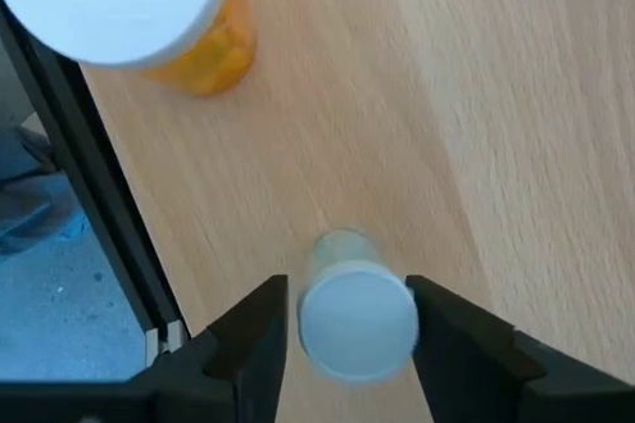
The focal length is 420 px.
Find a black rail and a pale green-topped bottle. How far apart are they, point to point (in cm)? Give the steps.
Black rail: at (96, 181), depth ~ 17.7 cm
Pale green-topped bottle: at (355, 324), depth ~ 9.0 cm
Offset across the image ~ 10.9 cm
Depth offset = 17.7 - 9.0 = 8.7 cm
Distance = sqrt(offset across the image**2 + depth offset**2) = sqrt(10.9**2 + 8.7**2) = 13.9 cm
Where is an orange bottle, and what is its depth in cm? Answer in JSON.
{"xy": [218, 46], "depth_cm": 11.4}
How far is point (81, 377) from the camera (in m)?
1.074
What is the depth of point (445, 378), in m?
0.079
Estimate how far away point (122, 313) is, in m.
1.041
